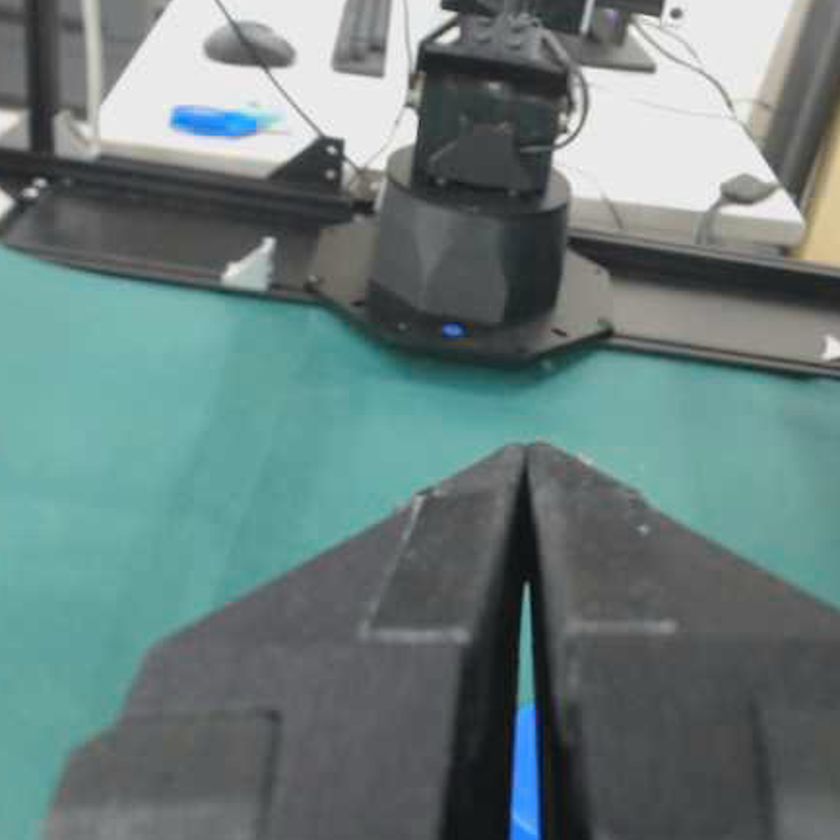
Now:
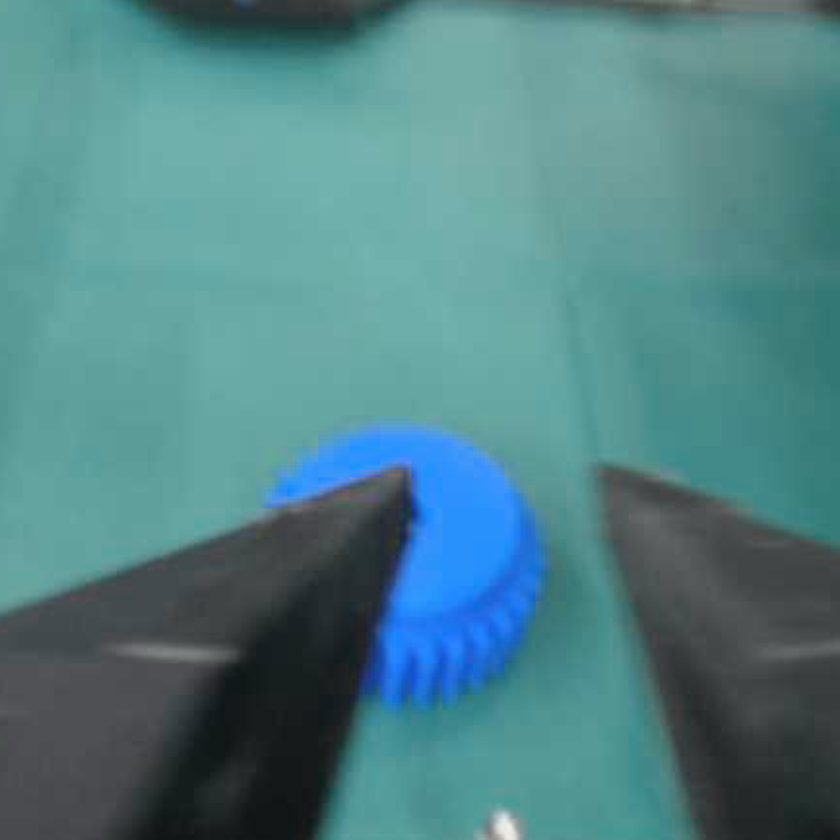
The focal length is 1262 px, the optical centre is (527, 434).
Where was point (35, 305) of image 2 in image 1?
[268, 570]
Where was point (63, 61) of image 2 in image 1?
[301, 379]
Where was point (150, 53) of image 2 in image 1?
[372, 378]
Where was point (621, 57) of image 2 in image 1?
[770, 410]
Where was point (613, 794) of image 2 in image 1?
out of view
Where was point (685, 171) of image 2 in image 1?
[826, 509]
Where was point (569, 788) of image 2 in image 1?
out of view
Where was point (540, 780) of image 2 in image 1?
out of view
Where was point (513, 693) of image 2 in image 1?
out of view
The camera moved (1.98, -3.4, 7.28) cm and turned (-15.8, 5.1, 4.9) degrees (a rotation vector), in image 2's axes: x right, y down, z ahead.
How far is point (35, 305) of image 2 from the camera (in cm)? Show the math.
Match in image 1: (268, 570)
Lens distortion: small
Without the rotation = (268, 570) rotated by (15.8, -5.1, -4.9) degrees = (144, 246)
Disparity in x = 144 - 35 = 109 px
Pixels from centre = 144 - 527 = -383 px
Depth = (focal length × move right - pixels from centre × move ahead) / disparity = (1262 × 1.98 - (-383) × 7.28) / 109 = (2498.76 - (-2788.24)) / 109 = 5287 / 109 = 48.5 cm
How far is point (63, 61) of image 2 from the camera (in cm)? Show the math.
Match in image 1: (301, 379)
Lens distortion: small
Without the rotation = (301, 379) rotated by (15.8, -5.1, -4.9) degrees = (148, 38)
Disparity in x = 148 - 63 = 85 px
Pixels from centre = 148 - 527 = -379 px
Depth = (focal length × move right - pixels from centre × move ahead) / disparity = (1262 × 1.98 - (-379) × 7.28) / 85 = (2498.76 - (-2759.12)) / 85 = 5257.88 / 85 = 61.9 cm
